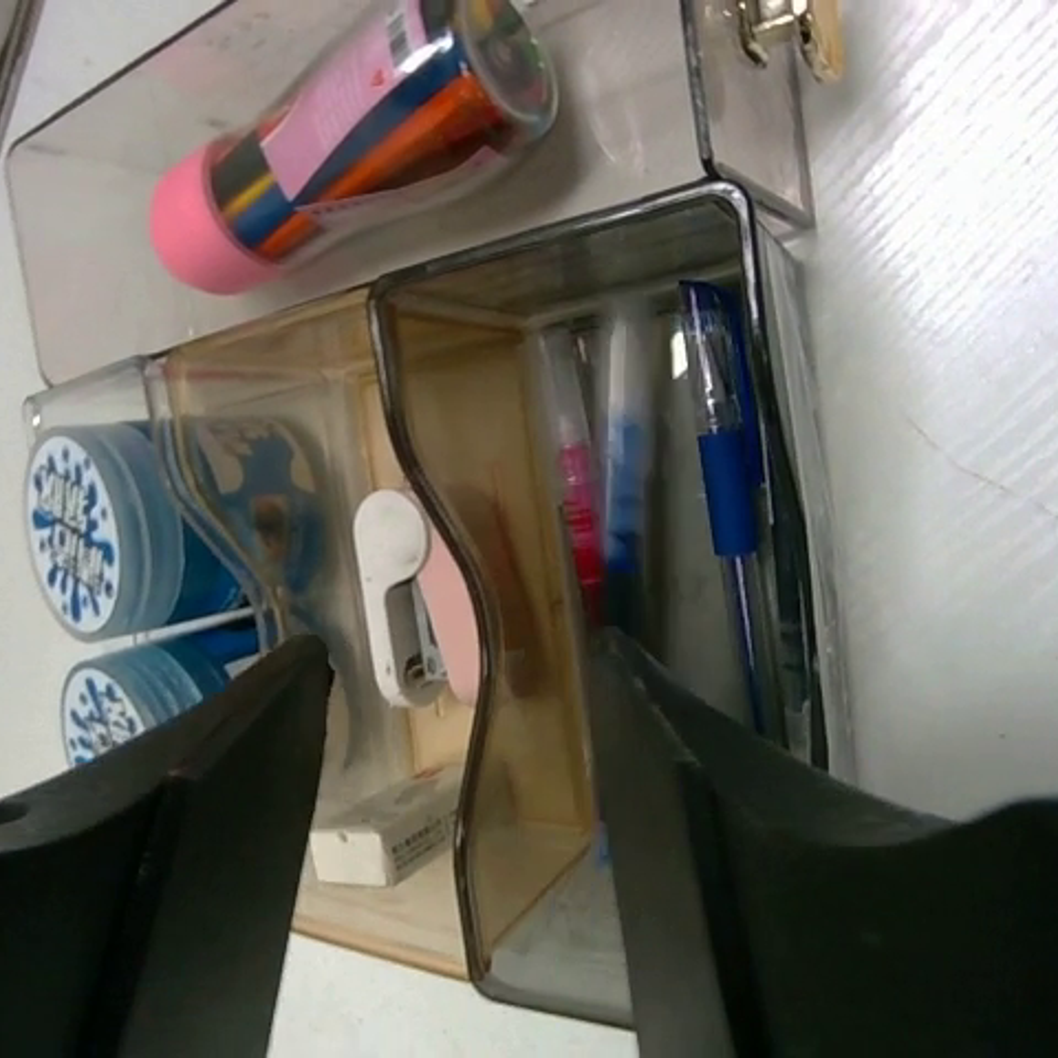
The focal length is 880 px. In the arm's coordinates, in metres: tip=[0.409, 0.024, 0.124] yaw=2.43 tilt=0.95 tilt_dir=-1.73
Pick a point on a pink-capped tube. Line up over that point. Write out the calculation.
Pink-capped tube: pixel (358, 137)
Where the gripper would land: (687, 575)
Error right in the picture: about -0.064 m
Error up in the picture: about 0.108 m
Picture right, in the arm's axes = (cos(yaw), sin(yaw)) = (cos(2.43), sin(2.43)) = (-0.757, 0.653)
Picture up, in the arm's axes = (-sin(yaw), cos(yaw)) = (-0.653, -0.757)
Move = error right * picture right + error up * picture up = -0.064 * (-0.757, 0.653) + 0.108 * (-0.653, -0.757) = (-0.022, -0.124) m
Goal = tip + move = (0.409, 0.024) + (-0.022, -0.124) = (0.387, -0.100) m
Length of the move = sqrt((-0.022)^2 + (-0.124)^2) = 0.126 m
Lined up to begin with (within 0.02 m)? 0.126 >= 0.02, so no
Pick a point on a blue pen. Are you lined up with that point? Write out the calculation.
Blue pen: pixel (724, 474)
Where the gripper would land: (687, 575)
Error right in the picture: about 0.015 m
Error up in the picture: about 0.026 m
Picture right, in the arm's axes = (cos(yaw), sin(yaw)) = (cos(2.43), sin(2.43)) = (-0.757, 0.653)
Picture up, in the arm's axes = (-sin(yaw), cos(yaw)) = (-0.653, -0.757)
Move = error right * picture right + error up * picture up = 0.015 * (-0.757, 0.653) + 0.026 * (-0.653, -0.757) = (-0.028, -0.010) m
Goal = tip + move = (0.409, 0.024) + (-0.028, -0.010) = (0.381, 0.014) m
Length of the move = sqrt((-0.028)^2 + (-0.010)^2) = 0.030 m
Lined up (within 0.02 m)? 0.030 >= 0.02, so no
